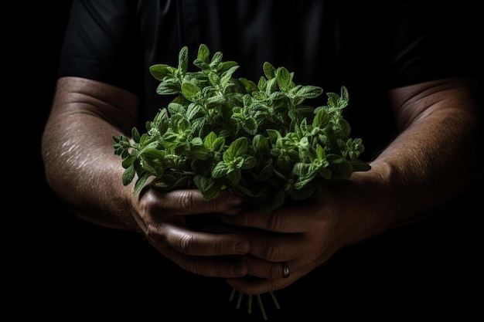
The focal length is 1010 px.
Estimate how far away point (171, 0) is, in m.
1.387
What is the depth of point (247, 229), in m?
1.090
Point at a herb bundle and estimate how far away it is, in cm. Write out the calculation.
Position in the image: (240, 134)
Edges: (113, 137), (361, 144)
Span in pixels = sqrt((361 - 113)^2 + (144 - 137)^2) = 248 px
Actual span: about 25.0 cm
Distance = focal length * actual span / span in pixels = 1010 * 25.0 / 248 = 101.8 cm
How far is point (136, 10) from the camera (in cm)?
142.3
